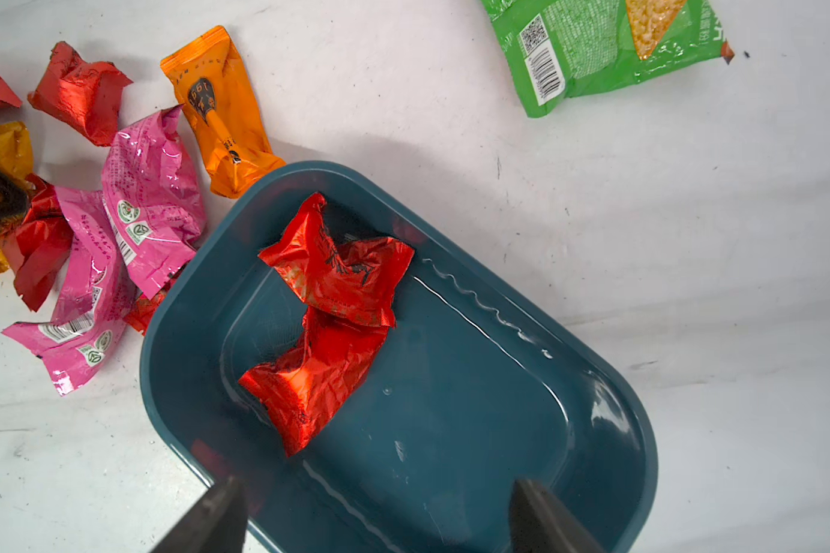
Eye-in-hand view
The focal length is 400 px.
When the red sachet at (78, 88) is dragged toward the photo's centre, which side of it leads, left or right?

Right

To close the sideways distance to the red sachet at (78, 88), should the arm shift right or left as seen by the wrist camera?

Left

